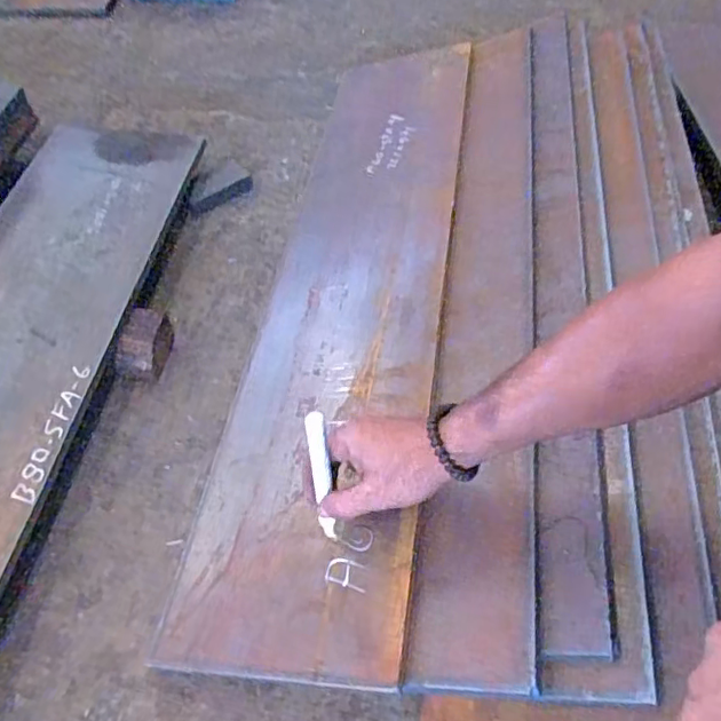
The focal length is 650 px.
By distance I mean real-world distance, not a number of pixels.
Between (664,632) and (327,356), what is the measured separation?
40.3cm

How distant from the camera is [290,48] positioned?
3.901ft

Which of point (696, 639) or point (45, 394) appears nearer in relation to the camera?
point (696, 639)

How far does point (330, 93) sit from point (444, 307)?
583 millimetres

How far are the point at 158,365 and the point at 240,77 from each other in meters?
0.607

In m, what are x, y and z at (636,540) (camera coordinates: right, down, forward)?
(0.217, 0.141, 0.507)

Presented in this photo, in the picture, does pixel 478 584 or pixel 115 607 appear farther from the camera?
pixel 115 607

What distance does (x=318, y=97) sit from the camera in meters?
1.085

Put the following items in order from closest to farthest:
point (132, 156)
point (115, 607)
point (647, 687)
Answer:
point (647, 687)
point (115, 607)
point (132, 156)

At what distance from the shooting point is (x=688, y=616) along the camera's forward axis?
1.539 ft

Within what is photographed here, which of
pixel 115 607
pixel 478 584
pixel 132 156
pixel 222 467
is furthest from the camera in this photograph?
pixel 132 156

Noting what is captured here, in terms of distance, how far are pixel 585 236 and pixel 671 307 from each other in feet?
1.150

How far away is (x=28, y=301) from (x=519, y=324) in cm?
54.0

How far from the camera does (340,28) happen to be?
48.99 inches

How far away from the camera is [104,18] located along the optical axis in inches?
49.32

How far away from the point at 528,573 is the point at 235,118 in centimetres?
85.3

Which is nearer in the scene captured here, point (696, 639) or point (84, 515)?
point (696, 639)

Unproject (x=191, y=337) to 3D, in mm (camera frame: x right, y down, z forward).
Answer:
(-202, -28, 772)

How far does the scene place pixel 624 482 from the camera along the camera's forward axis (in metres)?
0.532

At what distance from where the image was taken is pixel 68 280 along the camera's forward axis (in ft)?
2.464

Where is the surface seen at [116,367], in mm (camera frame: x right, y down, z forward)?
(-271, 8, 718)

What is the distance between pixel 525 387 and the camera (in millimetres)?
446

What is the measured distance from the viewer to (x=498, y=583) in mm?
508
